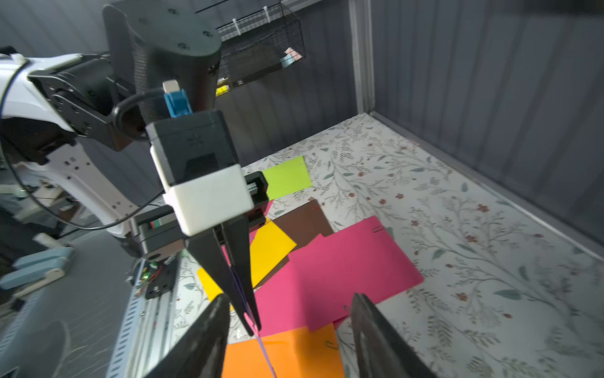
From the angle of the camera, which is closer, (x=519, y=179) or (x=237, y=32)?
(x=519, y=179)

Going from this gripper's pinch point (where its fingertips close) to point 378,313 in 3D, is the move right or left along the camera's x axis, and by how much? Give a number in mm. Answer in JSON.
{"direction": "right", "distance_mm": 32}

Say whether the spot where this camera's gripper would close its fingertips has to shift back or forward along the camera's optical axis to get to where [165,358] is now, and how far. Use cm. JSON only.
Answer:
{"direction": "back", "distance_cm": 3.4}

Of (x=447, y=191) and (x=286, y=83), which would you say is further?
(x=286, y=83)

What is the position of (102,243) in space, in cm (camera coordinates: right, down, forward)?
(-64.0, 18.2, 71.3)

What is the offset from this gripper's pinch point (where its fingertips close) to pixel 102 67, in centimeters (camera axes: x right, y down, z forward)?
(-17.2, -15.0, 9.5)

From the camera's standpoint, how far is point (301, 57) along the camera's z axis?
546 millimetres

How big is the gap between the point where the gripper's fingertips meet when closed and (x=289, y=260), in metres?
0.37

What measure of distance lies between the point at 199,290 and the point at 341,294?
1.022ft

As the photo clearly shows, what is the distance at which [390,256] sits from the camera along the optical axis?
0.40 metres

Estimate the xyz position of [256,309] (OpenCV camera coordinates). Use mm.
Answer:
(-27, 86, 159)

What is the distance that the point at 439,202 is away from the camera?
0.45m

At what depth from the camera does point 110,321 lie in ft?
1.59

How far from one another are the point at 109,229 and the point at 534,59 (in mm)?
839

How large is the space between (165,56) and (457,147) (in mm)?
629

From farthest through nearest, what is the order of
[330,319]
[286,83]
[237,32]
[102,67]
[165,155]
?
[286,83], [237,32], [330,319], [102,67], [165,155]

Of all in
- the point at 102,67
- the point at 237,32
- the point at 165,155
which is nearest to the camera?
the point at 165,155

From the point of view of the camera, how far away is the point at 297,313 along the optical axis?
0.38 m

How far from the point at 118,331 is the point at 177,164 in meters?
0.59

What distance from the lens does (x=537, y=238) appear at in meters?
0.35

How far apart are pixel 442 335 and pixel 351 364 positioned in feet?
0.45

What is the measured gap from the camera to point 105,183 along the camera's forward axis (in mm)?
407

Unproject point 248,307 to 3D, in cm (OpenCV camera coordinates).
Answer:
(-3.2, 8.3, 15.3)

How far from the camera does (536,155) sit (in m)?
0.39

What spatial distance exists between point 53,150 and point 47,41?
0.38 m

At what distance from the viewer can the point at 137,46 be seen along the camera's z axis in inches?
5.72

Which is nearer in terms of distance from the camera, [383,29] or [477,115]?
[477,115]
